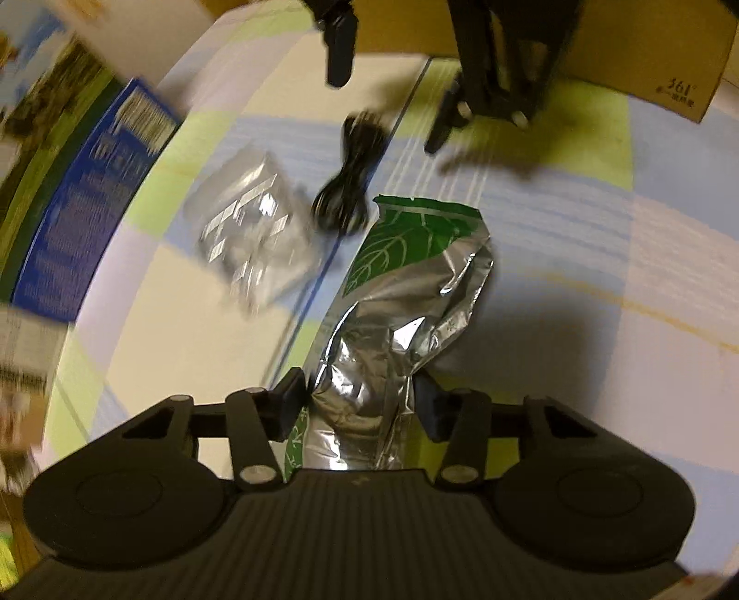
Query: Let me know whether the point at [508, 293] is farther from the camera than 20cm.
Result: nope
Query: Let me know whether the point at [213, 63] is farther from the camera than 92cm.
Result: nope
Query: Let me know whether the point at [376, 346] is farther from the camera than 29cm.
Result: nope
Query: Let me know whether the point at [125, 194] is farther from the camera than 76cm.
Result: nope
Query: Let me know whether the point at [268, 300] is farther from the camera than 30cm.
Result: nope
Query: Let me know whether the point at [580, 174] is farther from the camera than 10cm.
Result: yep
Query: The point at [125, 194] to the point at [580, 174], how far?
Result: approx. 41.8cm
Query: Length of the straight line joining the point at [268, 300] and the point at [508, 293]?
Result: approx. 14.5cm
